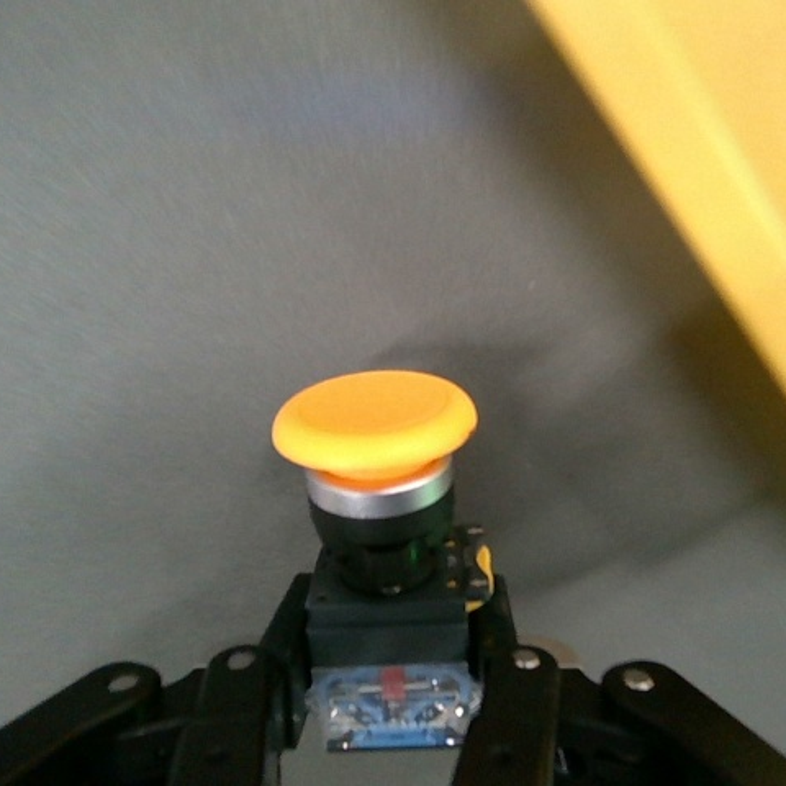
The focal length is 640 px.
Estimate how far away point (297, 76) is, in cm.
13.1
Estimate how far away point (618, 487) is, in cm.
16.6
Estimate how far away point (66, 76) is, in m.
0.128
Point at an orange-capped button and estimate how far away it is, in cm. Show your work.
Position in the image: (369, 426)
Endpoints: (274, 427), (475, 427)
Apparent span = 475 - 274 = 201 px
True span ≈ 3.9 cm
Distance = focal length * true span / apparent span = 640 * 3.9 / 201 = 12.4 cm
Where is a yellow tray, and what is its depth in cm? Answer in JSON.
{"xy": [780, 123], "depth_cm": 13.5}
